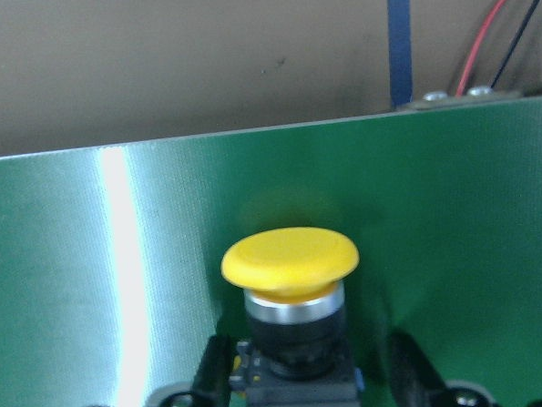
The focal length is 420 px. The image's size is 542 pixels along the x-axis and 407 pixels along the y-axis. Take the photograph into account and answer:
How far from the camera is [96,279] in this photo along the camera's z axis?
15.1cm

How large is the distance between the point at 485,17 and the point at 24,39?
219 mm

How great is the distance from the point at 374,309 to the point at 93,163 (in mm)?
109

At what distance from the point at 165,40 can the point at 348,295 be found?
0.15 meters

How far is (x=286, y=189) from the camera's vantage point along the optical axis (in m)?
0.14

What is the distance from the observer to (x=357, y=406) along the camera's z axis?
118 millimetres

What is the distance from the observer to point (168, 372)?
0.508 ft

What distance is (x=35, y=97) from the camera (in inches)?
8.32

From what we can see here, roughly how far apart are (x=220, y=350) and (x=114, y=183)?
0.07m

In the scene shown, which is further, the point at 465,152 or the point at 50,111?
the point at 50,111

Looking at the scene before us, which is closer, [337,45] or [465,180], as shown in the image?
[465,180]

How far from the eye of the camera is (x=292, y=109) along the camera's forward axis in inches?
8.05

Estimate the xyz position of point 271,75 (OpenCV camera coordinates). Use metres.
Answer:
(0.000, -0.061, 0.203)

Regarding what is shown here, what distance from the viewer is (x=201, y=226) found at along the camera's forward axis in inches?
5.74

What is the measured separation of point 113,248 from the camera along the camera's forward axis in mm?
149

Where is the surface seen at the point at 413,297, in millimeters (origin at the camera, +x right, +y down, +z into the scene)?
(49, 33, 146)

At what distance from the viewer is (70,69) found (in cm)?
20.8

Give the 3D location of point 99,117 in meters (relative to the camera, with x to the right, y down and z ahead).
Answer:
(-0.085, -0.043, 0.211)

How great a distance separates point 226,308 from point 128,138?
10.7 cm

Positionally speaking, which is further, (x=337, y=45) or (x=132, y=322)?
(x=337, y=45)
